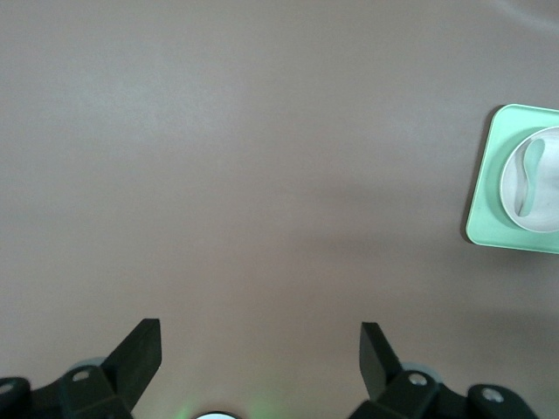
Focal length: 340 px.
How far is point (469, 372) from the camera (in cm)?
72.1
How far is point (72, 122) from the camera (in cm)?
58.4
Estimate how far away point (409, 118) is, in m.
0.612
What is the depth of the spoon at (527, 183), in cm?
62.3
